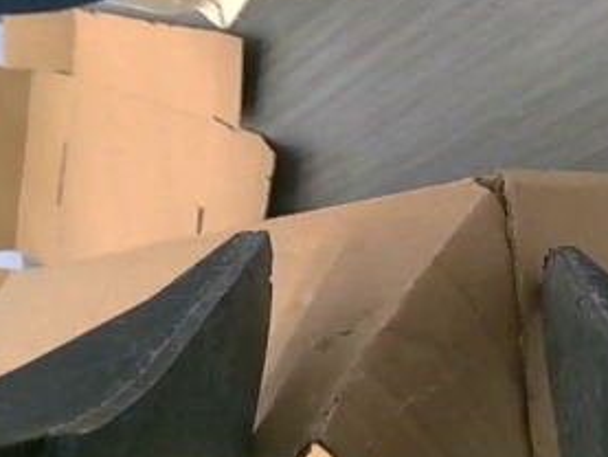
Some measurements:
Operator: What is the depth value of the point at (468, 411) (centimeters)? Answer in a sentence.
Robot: The z-distance from the camera to the point at (468, 411) is 14.4 cm.
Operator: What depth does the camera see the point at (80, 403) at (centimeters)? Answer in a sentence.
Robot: The camera is separated from the point at (80, 403) by 8.4 cm.
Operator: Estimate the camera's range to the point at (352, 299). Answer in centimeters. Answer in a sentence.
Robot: The distance between the lens and the point at (352, 299) is 15.3 cm.
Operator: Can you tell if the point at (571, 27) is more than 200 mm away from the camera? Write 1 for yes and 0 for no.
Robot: 1
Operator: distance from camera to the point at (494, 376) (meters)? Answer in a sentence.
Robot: Measured from the camera, the point at (494, 376) is 0.147 m away.
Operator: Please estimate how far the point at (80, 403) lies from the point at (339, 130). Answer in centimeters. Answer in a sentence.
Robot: The direct distance between the point at (80, 403) and the point at (339, 130) works out to 39.9 cm.
